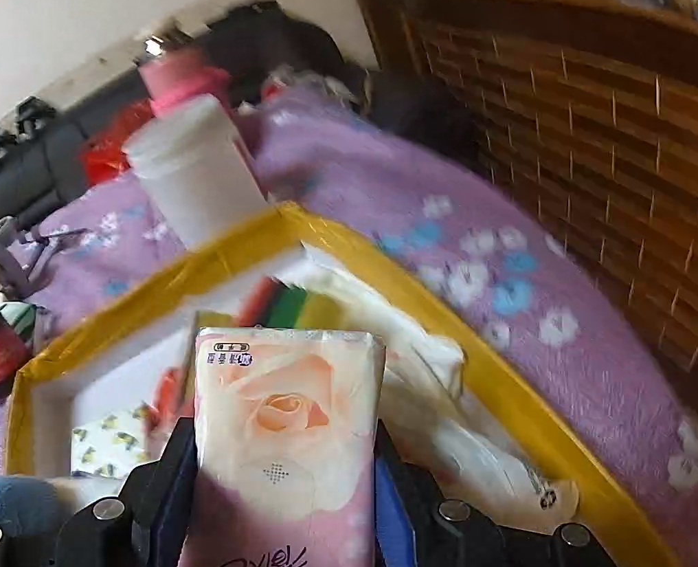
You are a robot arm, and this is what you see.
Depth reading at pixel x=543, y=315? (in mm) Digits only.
189

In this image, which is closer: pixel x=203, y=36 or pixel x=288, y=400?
pixel x=288, y=400

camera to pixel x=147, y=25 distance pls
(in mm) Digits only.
1234

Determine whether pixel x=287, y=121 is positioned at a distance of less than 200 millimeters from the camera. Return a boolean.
False

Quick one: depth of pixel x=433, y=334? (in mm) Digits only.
184

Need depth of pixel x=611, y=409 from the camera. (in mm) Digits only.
148

